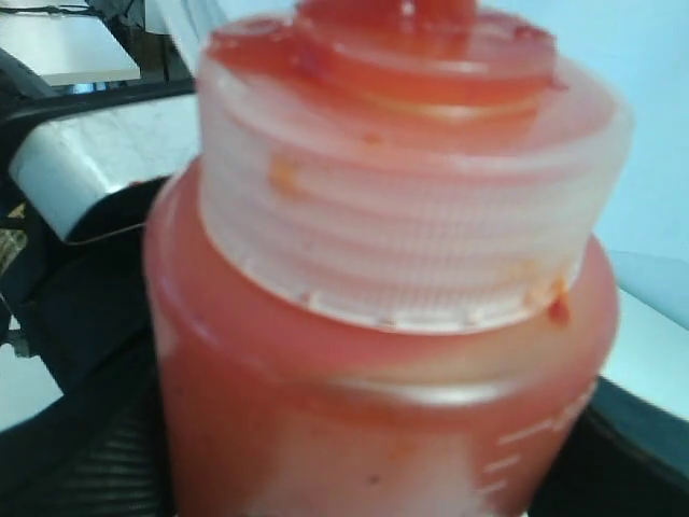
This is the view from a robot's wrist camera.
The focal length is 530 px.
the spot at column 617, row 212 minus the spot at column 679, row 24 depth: 99 millimeters.
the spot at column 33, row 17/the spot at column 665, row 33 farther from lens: The spot at column 33, row 17.
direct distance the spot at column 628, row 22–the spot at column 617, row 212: 175 millimeters.
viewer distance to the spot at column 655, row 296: 518 millimeters.
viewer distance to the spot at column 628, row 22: 462 millimeters.
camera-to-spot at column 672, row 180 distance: 469 millimeters.
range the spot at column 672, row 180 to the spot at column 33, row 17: 1522 millimeters.
